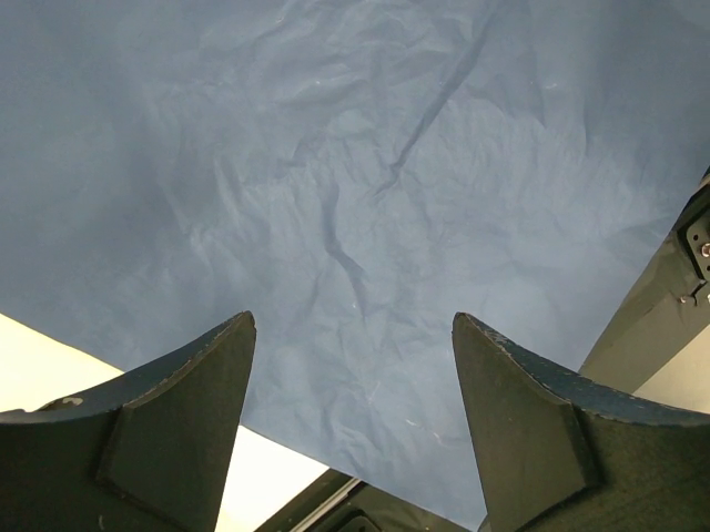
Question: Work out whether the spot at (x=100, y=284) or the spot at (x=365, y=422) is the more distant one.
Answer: the spot at (x=365, y=422)

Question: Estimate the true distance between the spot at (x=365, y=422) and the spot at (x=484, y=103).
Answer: 11.2 inches

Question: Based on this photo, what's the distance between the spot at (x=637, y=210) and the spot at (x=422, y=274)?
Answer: 8.8 inches

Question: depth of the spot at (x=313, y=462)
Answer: 14.6 inches

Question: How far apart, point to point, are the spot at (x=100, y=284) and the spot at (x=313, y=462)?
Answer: 8.7 inches

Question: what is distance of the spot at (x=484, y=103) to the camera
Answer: 13.9 inches

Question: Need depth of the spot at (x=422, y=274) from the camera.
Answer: 14.5 inches

